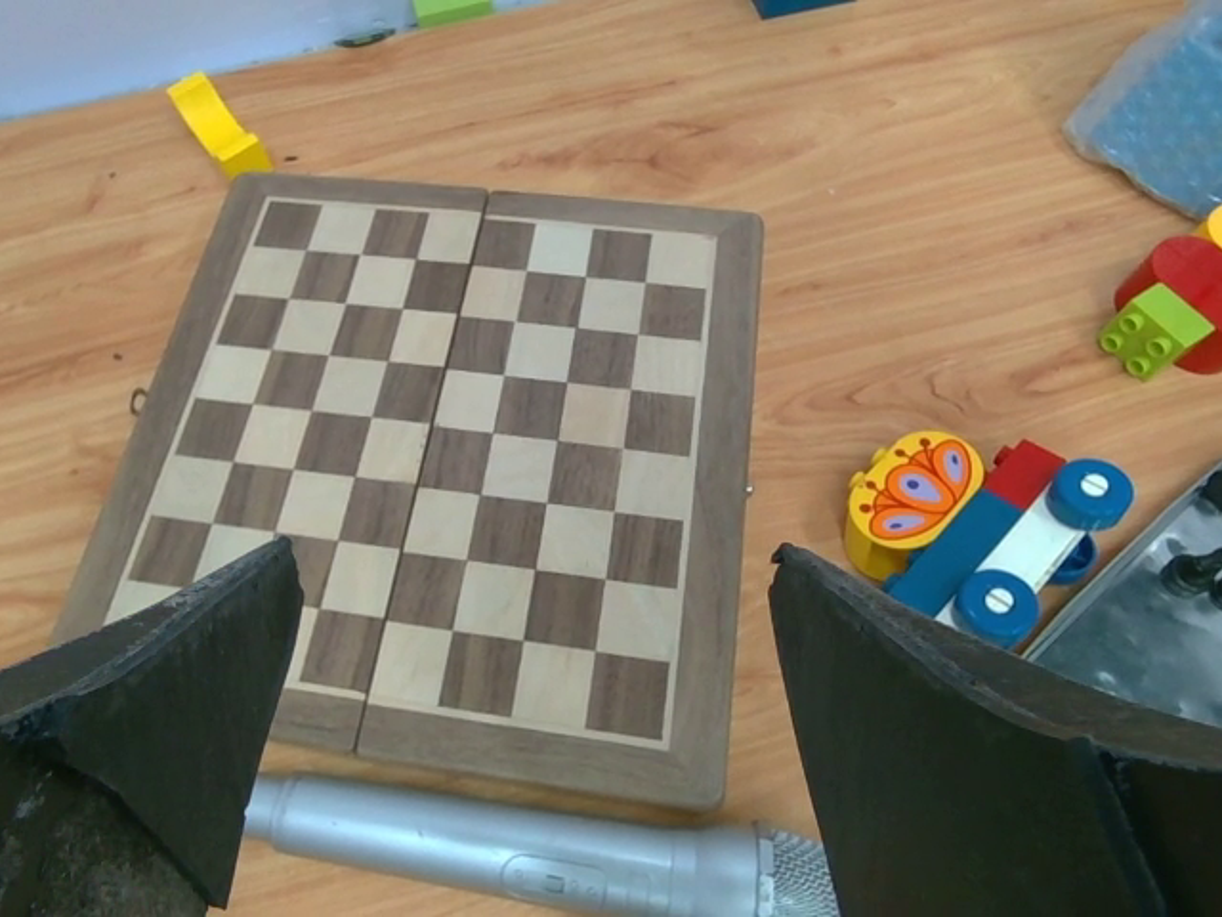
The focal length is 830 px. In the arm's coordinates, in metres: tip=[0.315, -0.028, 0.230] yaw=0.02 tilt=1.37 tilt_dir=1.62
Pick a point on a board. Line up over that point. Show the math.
Board: at (451, 400)
Spot straight below the gripper: (581, 738)
Gap right in the picture ~ -0.059 m
Gap up in the picture ~ 0.151 m
Picture right, in the arm's axes = (cos(yaw), sin(yaw)) = (cos(0.02), sin(0.02)) = (1.000, 0.020)
Picture up, in the arm's axes = (-sin(yaw), cos(yaw)) = (-0.020, 1.000)
Move = gap right * picture right + gap up * picture up = -0.059 * (1.000, 0.020) + 0.151 * (-0.020, 1.000) = (-0.062, 0.150) m
Goal = tip + move = (0.315, -0.028) + (-0.062, 0.150) = (0.253, 0.122) m
Distance to move = sqrt((-0.062)**2 + 0.150**2) = 0.162 m
Lined up before moving (within 0.02 m)? 0.162 >= 0.02, so no
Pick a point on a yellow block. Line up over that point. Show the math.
Yellow block: at (917, 482)
Spot straight below the gripper: (581, 738)
Gap right in the picture ~ 0.143 m
Gap up in the picture ~ 0.101 m
Picture right, in the arm's axes = (cos(yaw), sin(yaw)) = (cos(0.02), sin(0.02)) = (1.000, 0.020)
Picture up, in the arm's axes = (-sin(yaw), cos(yaw)) = (-0.020, 1.000)
Move = gap right * picture right + gap up * picture up = 0.143 * (1.000, 0.020) + 0.101 * (-0.020, 1.000) = (0.141, 0.104) m
Goal = tip + move = (0.315, -0.028) + (0.141, 0.104) = (0.456, 0.076) m
Distance to move = sqrt(0.141**2 + 0.104**2) = 0.175 m
Lined up before moving (within 0.02 m)? 0.175 >= 0.02, so no
